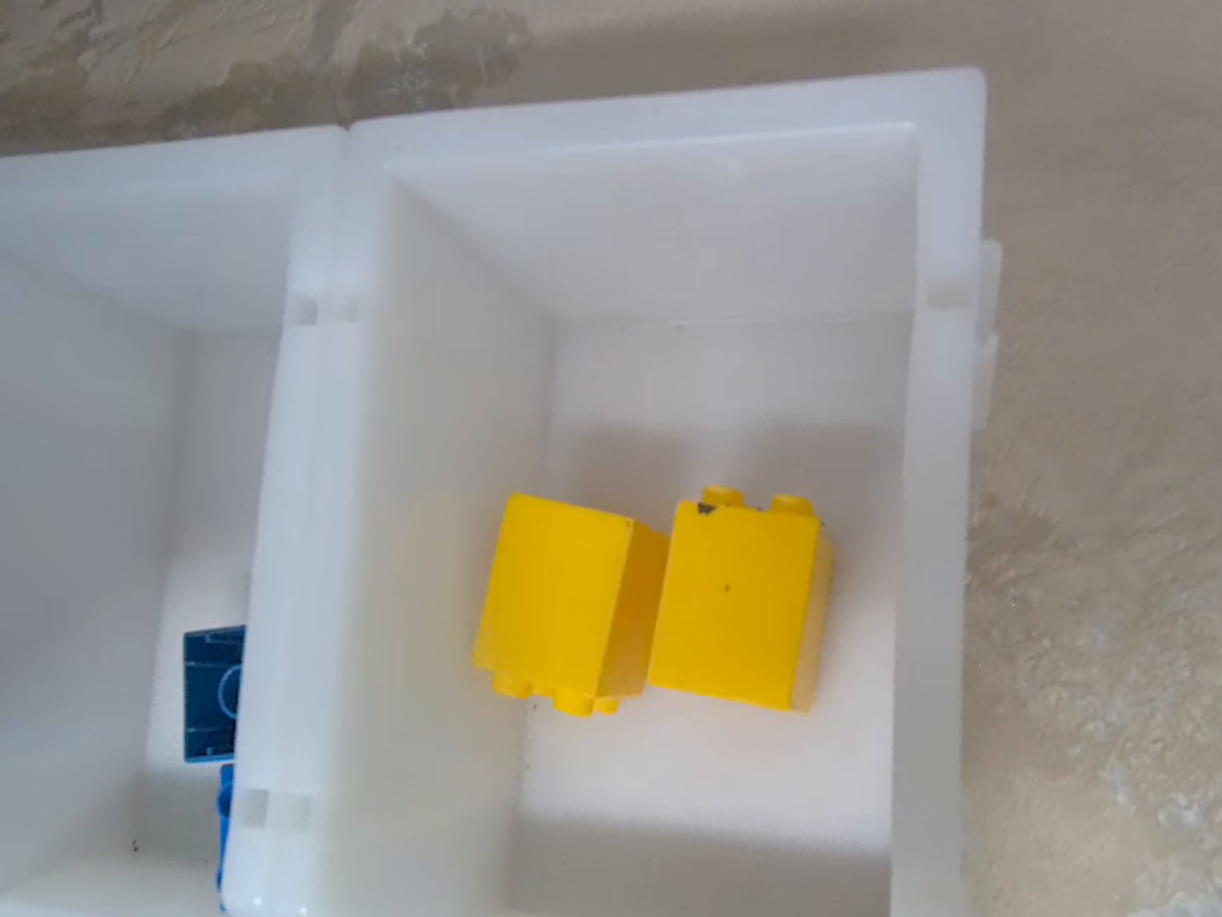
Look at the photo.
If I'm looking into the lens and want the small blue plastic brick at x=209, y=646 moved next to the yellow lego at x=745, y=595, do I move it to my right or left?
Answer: Left.
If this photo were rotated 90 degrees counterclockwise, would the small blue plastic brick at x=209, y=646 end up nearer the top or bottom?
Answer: Bottom.
